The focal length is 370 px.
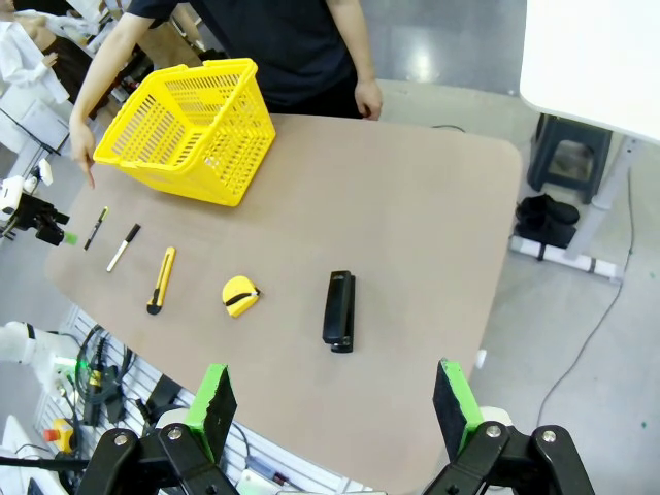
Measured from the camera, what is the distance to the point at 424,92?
1.883m

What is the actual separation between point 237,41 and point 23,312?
118.28 inches

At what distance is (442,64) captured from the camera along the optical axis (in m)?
1.927

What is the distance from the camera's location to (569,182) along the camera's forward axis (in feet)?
4.460

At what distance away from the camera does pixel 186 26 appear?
2.271 meters

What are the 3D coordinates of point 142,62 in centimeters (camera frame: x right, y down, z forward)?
(-158.2, -164.4, 258.9)

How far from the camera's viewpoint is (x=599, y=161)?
116.0cm

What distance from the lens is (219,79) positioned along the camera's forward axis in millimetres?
679

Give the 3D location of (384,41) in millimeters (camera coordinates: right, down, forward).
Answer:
(353, -1407, 2155)

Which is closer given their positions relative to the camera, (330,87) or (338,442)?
(338,442)

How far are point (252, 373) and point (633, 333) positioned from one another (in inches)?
56.45

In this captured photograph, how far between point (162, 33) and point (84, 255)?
1565 millimetres

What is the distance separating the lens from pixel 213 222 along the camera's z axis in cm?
73.0

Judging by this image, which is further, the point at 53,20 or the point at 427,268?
the point at 53,20

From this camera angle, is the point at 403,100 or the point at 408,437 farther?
the point at 403,100

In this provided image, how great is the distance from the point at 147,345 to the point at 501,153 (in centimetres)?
75.1

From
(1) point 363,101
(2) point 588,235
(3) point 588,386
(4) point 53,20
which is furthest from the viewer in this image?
(4) point 53,20

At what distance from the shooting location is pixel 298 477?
61.5 cm

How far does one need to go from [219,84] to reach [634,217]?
5.540 ft

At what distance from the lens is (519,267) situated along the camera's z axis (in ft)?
4.550

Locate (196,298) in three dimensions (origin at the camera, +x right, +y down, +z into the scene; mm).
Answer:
(-251, 78, 670)

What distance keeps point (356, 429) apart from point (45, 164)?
75.1 cm

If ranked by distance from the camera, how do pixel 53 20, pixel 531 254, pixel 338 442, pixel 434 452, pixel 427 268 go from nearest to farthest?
1. pixel 434 452
2. pixel 338 442
3. pixel 427 268
4. pixel 531 254
5. pixel 53 20
